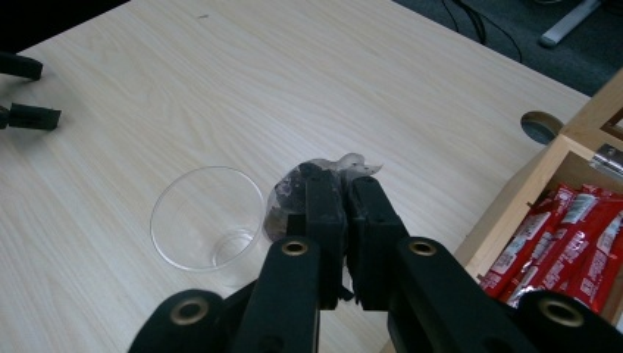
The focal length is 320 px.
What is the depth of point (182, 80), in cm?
38.9
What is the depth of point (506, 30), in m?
1.452
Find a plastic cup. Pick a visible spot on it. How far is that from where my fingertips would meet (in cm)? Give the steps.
Where the fingertips would meet: at (336, 194), depth: about 11.2 cm
Plastic cup: at (207, 218), depth: about 25.4 cm
Ahead = object depth - fingertip depth = 25.4 - 11.2 = 14.2 cm
Right of the fingertips: about -9.1 cm
Down from the fingertips: about 2.7 cm
Distance = sqrt(ahead^2 + right^2 + down^2) = sqrt(14.2^2 + (-9.1)^2 + 2.7^2) = 17.1 cm
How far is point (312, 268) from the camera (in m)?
0.066
